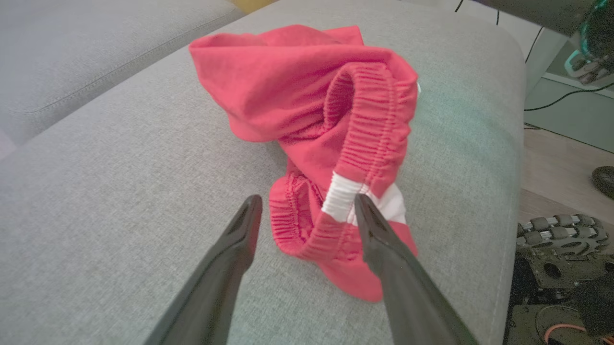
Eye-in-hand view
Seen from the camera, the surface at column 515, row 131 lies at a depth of 22.7 cm.
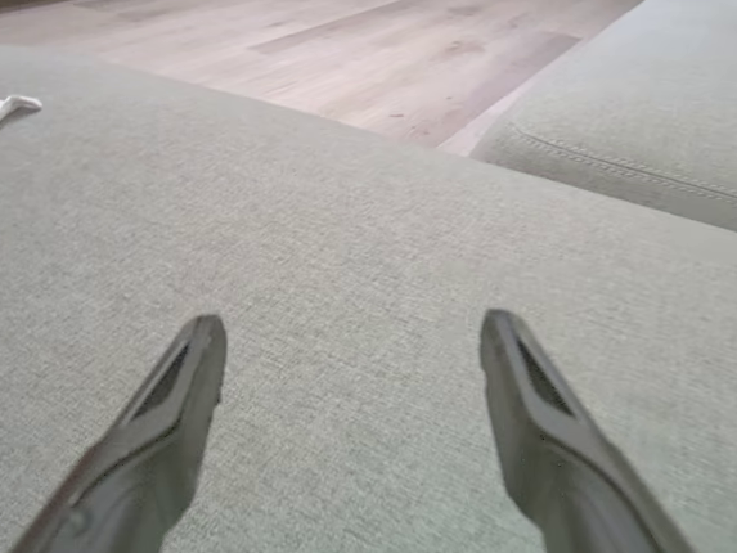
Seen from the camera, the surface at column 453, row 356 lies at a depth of 20.9 cm.
